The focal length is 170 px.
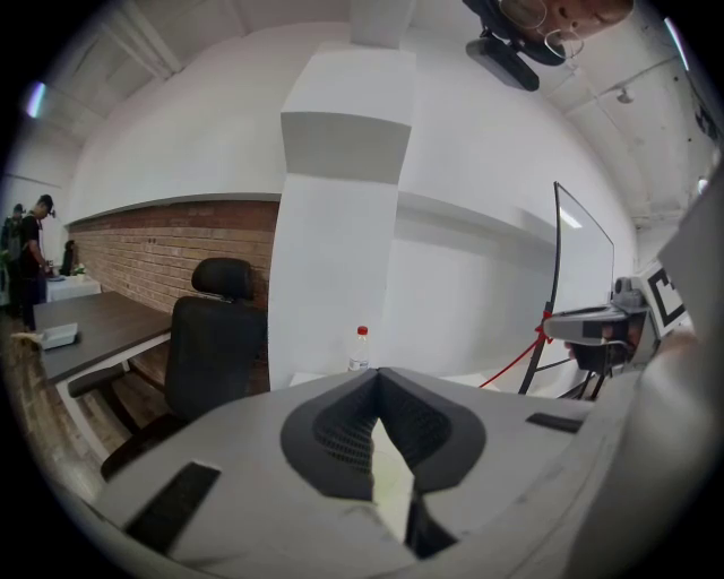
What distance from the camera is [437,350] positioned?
0.808m

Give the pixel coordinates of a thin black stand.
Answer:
(528, 374)

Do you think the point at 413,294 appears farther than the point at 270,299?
Yes

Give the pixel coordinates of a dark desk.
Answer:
(78, 335)

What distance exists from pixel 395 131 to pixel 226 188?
2.204 feet

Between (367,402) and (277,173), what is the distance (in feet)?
2.494

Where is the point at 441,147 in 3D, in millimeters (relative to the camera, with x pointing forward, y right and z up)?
(549, 301, 565)

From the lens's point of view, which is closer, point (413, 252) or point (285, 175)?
point (285, 175)

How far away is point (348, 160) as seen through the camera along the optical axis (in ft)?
1.538

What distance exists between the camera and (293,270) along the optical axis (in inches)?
21.09

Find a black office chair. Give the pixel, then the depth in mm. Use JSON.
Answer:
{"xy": [214, 339], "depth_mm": 539}

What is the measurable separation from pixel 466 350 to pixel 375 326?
24.36 inches

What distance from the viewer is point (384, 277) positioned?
557mm

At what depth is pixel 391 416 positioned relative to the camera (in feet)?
0.282

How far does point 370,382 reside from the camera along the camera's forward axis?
0.094m

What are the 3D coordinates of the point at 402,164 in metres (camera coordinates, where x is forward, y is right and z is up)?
(0.475, 0.111, 0.391)

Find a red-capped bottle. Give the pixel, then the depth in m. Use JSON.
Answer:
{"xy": [360, 348], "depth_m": 0.491}

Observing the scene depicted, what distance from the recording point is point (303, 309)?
1.799ft

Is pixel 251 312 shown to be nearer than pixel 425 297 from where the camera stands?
Yes

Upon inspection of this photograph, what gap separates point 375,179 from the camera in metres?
0.520

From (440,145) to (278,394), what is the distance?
2.822ft
